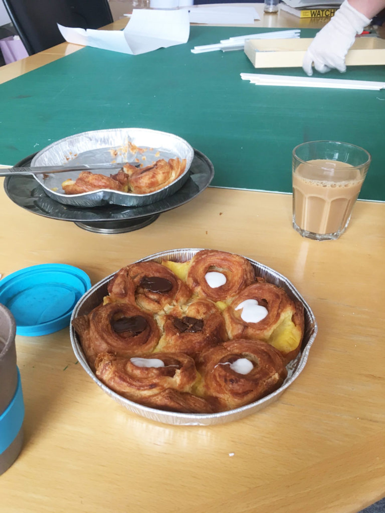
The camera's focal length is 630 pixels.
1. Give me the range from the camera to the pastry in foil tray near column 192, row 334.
22.0 inches
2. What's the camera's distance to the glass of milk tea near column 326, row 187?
27.7 inches
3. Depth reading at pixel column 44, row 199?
28.8 inches
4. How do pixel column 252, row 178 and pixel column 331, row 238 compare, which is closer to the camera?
pixel column 331, row 238
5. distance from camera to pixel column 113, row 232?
29.7 inches
